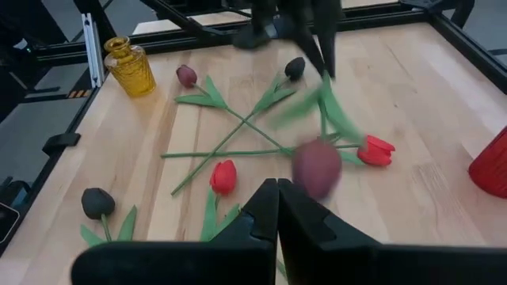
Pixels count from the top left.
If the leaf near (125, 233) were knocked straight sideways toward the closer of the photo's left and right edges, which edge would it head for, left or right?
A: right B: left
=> B: left
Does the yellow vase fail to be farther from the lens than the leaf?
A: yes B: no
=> B: no
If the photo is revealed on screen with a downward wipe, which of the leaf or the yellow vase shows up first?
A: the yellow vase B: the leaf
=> A: the yellow vase
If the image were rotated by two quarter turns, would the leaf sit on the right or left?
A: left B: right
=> B: right
